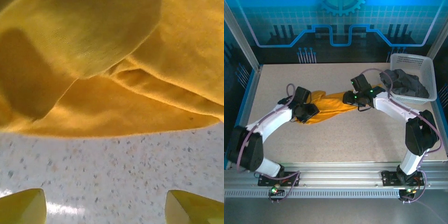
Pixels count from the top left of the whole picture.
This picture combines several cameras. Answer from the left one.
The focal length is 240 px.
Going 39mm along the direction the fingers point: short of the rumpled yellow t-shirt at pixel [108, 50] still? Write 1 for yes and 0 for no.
1
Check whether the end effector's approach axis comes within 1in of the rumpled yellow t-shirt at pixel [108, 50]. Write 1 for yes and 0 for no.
0
